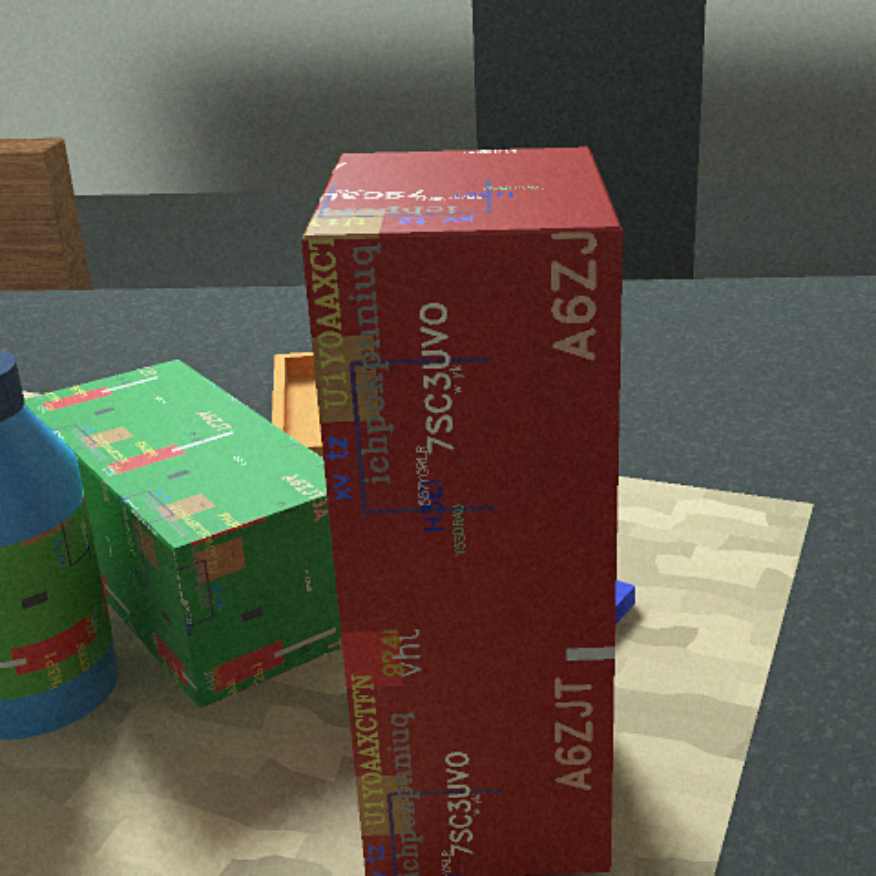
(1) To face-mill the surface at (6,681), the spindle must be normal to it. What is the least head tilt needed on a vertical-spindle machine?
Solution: 90 degrees
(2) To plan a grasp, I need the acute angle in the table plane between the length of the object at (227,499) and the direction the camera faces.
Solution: 33 degrees
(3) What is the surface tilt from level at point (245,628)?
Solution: 90 degrees
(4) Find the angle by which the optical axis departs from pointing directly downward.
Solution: 64 degrees
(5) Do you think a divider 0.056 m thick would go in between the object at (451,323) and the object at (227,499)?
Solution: no
